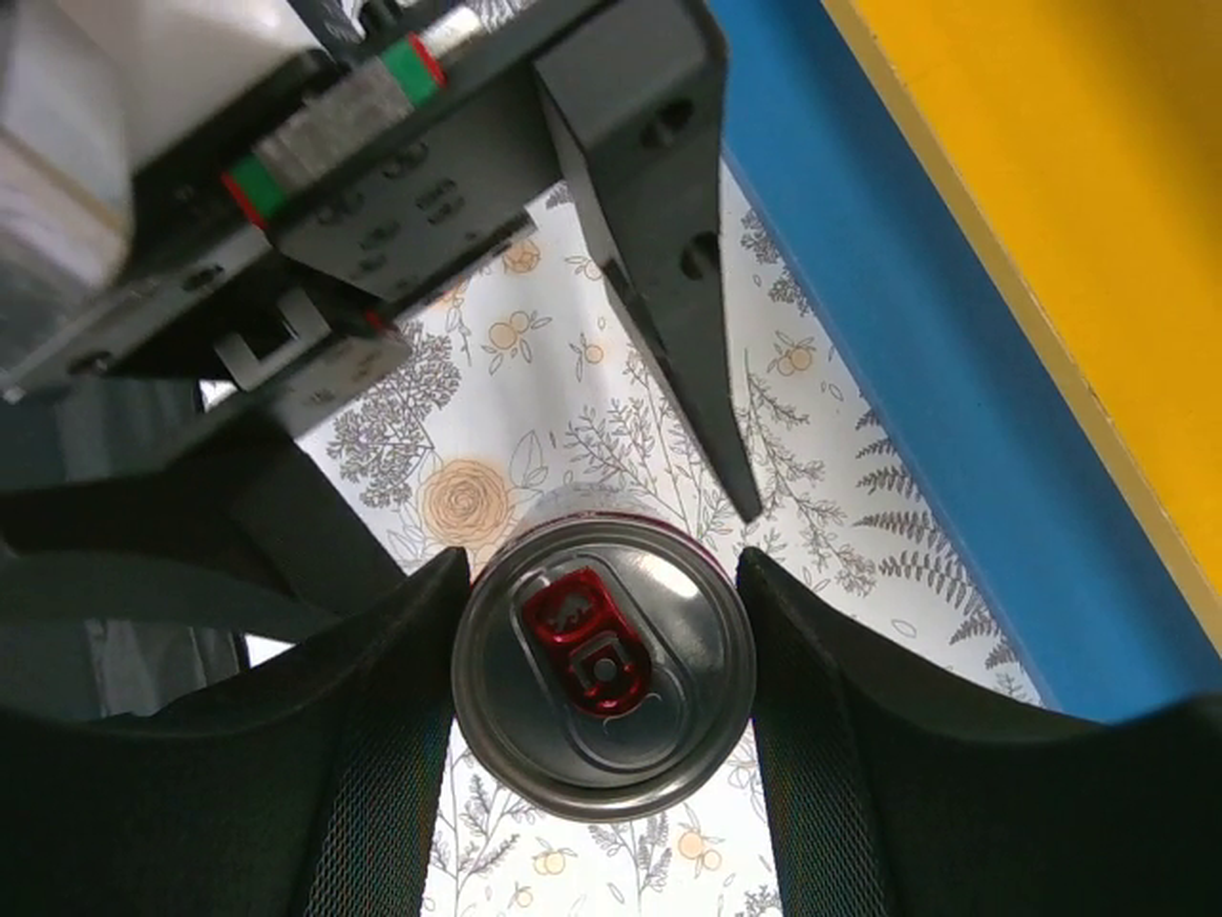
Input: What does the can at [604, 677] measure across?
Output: 5.1 centimetres.
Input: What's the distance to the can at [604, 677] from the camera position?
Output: 12.4 centimetres.
